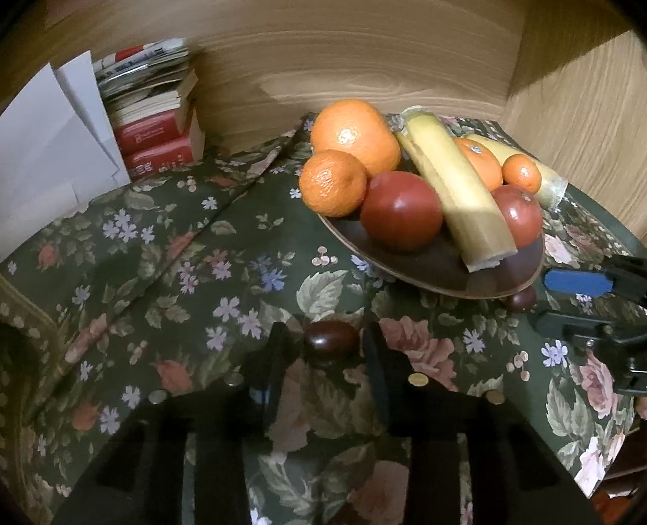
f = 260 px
<question>How much distance separates the camera from pixel (440, 345)? (Unit: centimeters)</question>
<answer>It's about 12.3 cm away.</answer>
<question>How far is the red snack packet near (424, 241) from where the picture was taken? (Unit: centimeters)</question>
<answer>I don't see the red snack packet anywhere in the frame.</answer>
<question>From the camera, how far is pixel (265, 100)? (Unit: centimeters)</question>
<answer>Roughly 26.8 cm.</answer>
<question>Give me the direct distance from the dark plum near (330, 338) to pixel (338, 423). (Unit: centimeters)</question>
<answer>approx 3.9 cm</answer>
<question>camera to the plate near (434, 272) distance pls
(Unit: centimeters)</question>
<answer>That's 13.7 cm.</answer>
<question>The desk cloth near (165, 261) or pixel (312, 445): which one is nearer the camera?</question>
<answer>That's pixel (312, 445).</answer>
